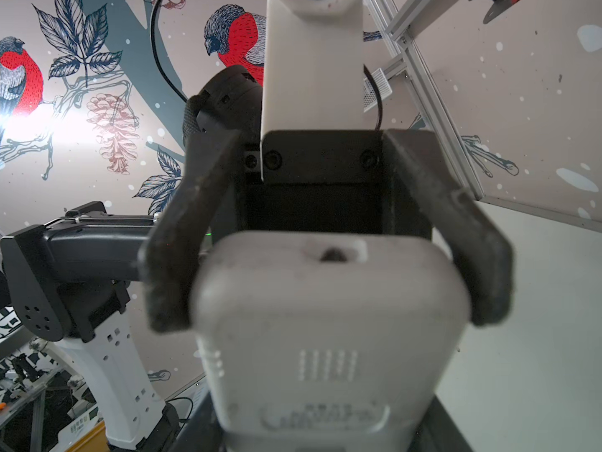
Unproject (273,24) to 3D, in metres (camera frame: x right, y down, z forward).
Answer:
(-0.010, -0.073, 0.109)

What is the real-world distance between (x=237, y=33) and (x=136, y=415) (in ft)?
2.289

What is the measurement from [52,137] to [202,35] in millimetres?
412

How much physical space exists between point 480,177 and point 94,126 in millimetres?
920

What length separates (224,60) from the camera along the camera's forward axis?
65.4 centimetres

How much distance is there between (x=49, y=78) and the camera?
0.662 metres

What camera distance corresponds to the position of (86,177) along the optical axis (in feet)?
2.327

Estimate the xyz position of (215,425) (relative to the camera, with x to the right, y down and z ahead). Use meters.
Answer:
(-0.021, 0.047, 0.073)

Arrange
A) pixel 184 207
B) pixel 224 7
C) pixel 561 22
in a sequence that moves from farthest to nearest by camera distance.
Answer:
pixel 224 7 > pixel 561 22 > pixel 184 207

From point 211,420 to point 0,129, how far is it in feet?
3.062

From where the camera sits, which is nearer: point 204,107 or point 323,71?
point 323,71

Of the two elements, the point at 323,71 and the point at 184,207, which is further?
the point at 323,71

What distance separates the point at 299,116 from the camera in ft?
0.391

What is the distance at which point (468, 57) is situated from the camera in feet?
1.623

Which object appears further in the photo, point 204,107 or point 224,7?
point 224,7

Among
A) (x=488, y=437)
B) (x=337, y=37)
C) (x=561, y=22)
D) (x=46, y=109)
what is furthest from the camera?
(x=46, y=109)

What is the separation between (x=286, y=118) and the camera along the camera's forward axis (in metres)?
0.120

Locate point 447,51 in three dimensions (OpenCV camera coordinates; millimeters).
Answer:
(293, -324, 535)

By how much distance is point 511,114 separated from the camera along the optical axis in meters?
0.474

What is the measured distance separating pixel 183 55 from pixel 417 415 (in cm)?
77.0

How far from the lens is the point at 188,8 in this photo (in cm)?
63.2

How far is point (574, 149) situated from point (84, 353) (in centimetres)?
71.1

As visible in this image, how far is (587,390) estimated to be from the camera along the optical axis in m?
0.253
